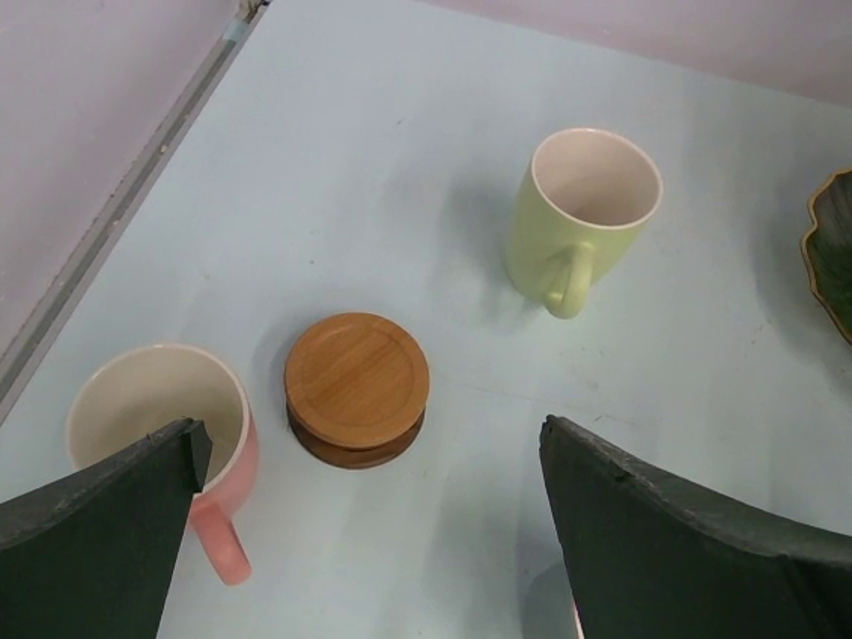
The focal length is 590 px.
Operator: What is the forward (approach-axis) distance from the jaw tips to the yellow-green mug at pixel (589, 195)? [centimeters] Just the number.
Robot: 26.5
Operator: would 8 cm of forward travel leave the gripper short of the pink mug at pixel (157, 385)
(Y/N)
Robot: Y
Operator: Should the hand be moved left or right to match up with the pink mug at pixel (157, 385)?
Robot: left
Operator: The yellow-green mug at pixel (589, 195) sideways from the fingers: how far? [centimeters]
Robot: 15.0 to the right
